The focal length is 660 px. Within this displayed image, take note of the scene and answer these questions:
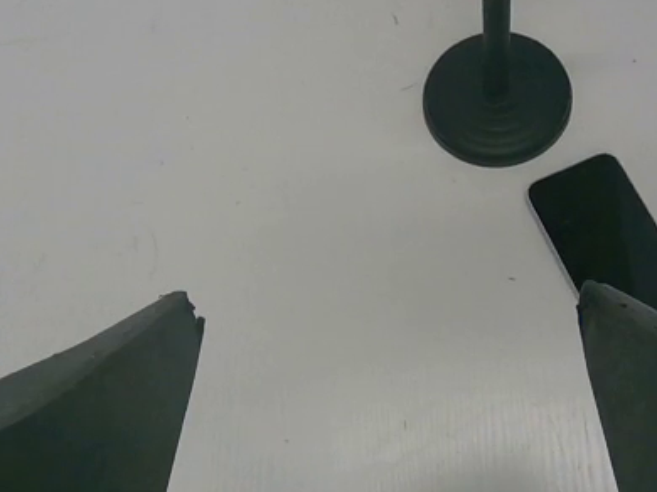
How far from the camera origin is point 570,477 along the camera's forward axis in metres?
0.39

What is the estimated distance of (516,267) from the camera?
0.44 m

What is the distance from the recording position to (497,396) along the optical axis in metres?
0.41

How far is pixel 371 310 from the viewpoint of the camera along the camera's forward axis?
17.73 inches

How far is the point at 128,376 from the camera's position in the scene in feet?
0.38

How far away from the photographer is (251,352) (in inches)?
18.15

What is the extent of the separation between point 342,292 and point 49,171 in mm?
269

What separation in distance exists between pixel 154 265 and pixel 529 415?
0.29 metres

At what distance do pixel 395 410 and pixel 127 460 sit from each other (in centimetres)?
32.8

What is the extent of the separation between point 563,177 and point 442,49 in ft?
0.48

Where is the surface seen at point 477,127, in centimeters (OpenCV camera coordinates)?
(10.8, -8.6, 46.3)

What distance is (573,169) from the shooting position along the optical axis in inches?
17.34

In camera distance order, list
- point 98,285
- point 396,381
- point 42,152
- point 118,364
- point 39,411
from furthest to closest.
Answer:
1. point 42,152
2. point 98,285
3. point 396,381
4. point 118,364
5. point 39,411

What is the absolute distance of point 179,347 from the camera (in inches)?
5.52

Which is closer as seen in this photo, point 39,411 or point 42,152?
point 39,411

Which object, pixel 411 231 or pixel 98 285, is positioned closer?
pixel 411 231

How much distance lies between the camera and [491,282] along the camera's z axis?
43.7 cm

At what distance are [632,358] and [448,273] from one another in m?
0.34

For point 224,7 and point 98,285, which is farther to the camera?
point 224,7

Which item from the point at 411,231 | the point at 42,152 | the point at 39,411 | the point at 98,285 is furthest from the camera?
the point at 42,152

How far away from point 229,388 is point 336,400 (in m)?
0.07

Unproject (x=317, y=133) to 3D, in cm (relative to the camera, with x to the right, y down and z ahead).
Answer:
(-0.7, -8.6, 50.6)

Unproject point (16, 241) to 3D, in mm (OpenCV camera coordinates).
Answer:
(-242, -4, 536)
